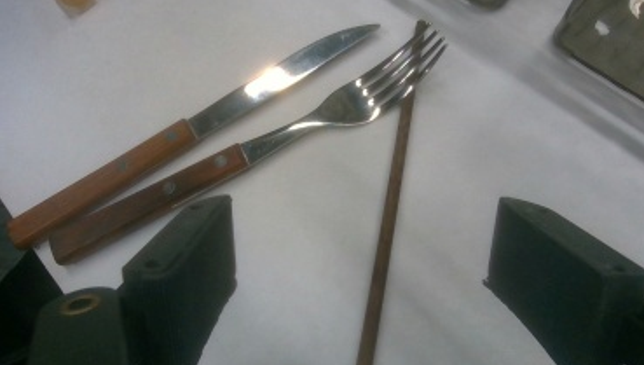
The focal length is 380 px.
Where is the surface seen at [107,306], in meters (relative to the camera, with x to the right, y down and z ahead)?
(-0.036, 0.021, 0.063)

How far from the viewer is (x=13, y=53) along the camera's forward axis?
231 millimetres

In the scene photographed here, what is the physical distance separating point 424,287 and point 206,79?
0.497 ft

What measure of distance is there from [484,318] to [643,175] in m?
0.092

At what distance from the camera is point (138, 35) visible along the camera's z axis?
221 mm

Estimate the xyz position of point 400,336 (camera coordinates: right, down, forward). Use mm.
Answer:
(32, 62, 151)

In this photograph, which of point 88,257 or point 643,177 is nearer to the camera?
point 643,177

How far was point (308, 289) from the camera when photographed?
6.37 inches

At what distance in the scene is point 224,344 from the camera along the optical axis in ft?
0.522

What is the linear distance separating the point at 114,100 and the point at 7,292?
0.426 ft

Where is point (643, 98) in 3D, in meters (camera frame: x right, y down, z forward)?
(0.142, -0.037, 0.165)

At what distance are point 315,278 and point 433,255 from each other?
2.02 inches

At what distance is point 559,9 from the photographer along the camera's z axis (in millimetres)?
189

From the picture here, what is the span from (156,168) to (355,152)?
0.319 feet

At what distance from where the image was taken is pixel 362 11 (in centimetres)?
20.5

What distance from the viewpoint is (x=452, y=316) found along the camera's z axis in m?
0.150

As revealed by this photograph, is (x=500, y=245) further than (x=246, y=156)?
No

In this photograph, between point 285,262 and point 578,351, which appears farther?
point 285,262

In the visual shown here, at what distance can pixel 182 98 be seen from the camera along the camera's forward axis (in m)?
0.203

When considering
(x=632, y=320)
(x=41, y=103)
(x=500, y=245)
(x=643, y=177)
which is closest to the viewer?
(x=632, y=320)

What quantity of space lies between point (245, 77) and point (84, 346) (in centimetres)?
16.7

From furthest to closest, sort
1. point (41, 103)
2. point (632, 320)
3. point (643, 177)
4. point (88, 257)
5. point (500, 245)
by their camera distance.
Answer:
point (41, 103)
point (88, 257)
point (643, 177)
point (500, 245)
point (632, 320)

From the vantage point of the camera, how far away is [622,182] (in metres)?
0.157
